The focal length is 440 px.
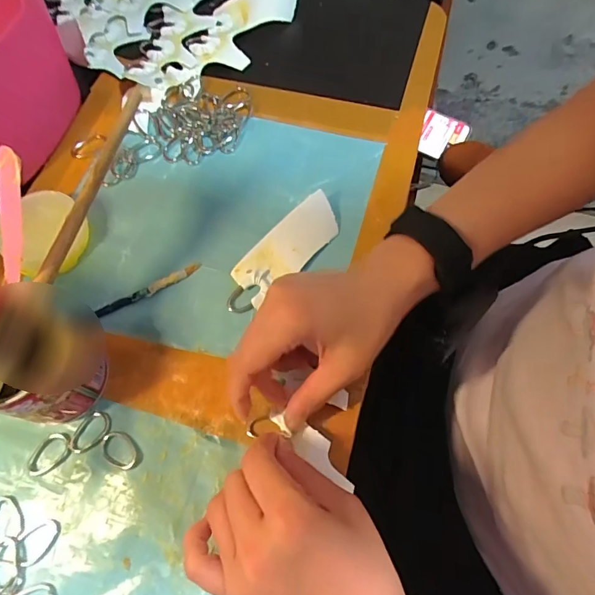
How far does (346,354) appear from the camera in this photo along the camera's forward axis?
264 millimetres

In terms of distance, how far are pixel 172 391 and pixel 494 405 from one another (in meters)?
0.241

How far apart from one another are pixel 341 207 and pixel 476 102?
99.3 cm

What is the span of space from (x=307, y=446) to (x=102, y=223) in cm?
24.4

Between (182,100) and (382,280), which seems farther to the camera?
(182,100)

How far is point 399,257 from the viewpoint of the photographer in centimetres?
27.7

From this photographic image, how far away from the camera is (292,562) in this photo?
20.6 cm

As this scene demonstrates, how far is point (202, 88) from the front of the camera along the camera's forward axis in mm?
428

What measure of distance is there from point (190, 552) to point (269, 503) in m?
0.057

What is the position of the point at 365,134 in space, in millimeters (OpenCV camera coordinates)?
(63, -150, 405)

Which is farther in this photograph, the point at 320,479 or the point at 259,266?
the point at 259,266

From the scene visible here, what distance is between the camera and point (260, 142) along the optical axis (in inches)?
15.85

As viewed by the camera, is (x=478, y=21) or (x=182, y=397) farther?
(x=478, y=21)

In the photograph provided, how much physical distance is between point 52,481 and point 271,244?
0.722 ft

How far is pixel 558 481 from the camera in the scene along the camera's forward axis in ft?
0.779

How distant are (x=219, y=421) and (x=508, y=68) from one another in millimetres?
1093

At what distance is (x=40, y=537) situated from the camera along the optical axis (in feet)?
0.900

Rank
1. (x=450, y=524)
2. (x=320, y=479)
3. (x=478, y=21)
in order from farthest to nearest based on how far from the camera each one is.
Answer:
(x=478, y=21)
(x=450, y=524)
(x=320, y=479)

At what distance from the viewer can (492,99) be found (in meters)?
1.117

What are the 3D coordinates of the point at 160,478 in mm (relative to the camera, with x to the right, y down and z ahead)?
(-89, 117, 285)

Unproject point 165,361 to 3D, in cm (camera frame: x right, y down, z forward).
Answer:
(-9.5, 4.6, 31.6)

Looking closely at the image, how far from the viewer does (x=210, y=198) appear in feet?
1.231

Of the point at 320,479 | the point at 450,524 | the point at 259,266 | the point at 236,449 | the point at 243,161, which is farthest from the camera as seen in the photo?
the point at 450,524
